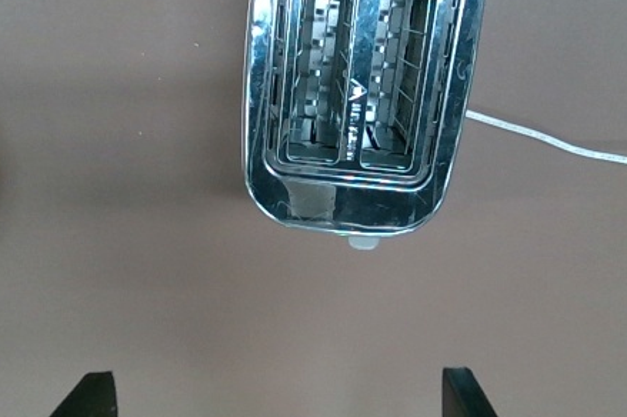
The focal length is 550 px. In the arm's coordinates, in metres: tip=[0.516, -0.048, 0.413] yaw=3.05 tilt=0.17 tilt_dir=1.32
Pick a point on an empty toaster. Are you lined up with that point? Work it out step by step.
Empty toaster: at (364, 46)
Where the gripper would land: (306, 166)
Gap right in the image ≈ 0.041 m
Gap up in the image ≈ 0.083 m
Image right, in the arm's axes = (cos(yaw), sin(yaw)) = (cos(3.05), sin(3.05)) = (-0.996, 0.091)
Image up, in the arm's axes = (-sin(yaw), cos(yaw)) = (-0.091, -0.996)
Move = gap right × image right + gap up × image up = 0.041 × (-0.996, 0.091) + 0.083 × (-0.091, -0.996) = (-0.048, -0.079) m
Goal = tip + move = (0.516, -0.048) + (-0.048, -0.079) = (0.468, -0.127) m
Length of the move = √((-0.048)² + (-0.079)²) = 0.092 m
Lined up (within 0.02 m)? 0.092 ≥ 0.02, so no
